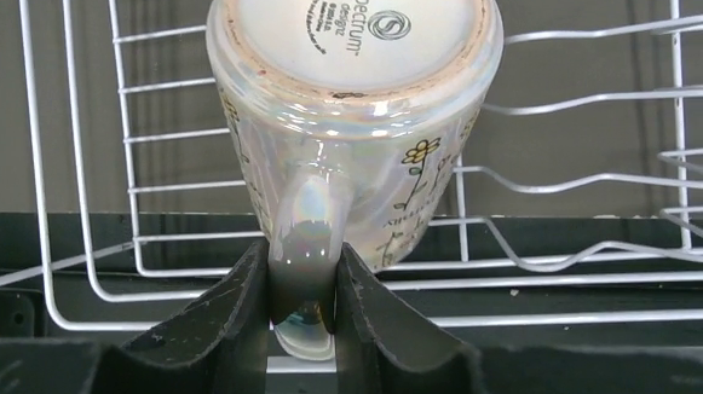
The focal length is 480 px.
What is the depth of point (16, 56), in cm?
30.0
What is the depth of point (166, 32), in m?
0.28
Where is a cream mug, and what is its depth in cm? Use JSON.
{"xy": [355, 34], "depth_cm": 13.0}
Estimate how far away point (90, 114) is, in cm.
29.3
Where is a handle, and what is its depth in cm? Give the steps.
Pixel: (317, 200)
Opposite edges: (269, 244), (340, 253)
Size in pixels = √((340 - 269)² + (253 - 244)²) = 72 px
True size ≈ 1.9 cm
Depth = focal length · true size / size in pixels = 480 · 1.9 / 72 = 12.7 cm
